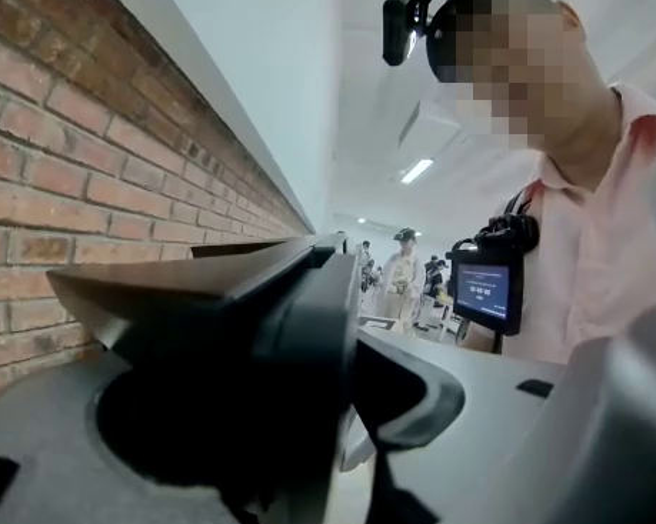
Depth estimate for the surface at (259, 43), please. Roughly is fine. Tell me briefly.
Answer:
33 cm or so.
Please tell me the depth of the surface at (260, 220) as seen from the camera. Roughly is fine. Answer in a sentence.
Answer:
The depth is 117 cm.
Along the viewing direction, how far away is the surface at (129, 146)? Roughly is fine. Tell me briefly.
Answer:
Estimated at 26 cm.
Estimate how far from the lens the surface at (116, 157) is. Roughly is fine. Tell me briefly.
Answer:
Looks like 25 cm.
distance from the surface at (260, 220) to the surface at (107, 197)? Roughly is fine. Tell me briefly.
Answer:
Straight line: 92 cm.
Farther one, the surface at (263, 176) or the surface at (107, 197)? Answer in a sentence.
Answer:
The surface at (263, 176) is further.
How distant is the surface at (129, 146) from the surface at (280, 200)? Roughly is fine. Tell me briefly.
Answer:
Best guess: 123 cm.
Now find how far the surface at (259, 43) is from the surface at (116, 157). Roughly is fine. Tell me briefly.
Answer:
About 42 cm, straight-line.
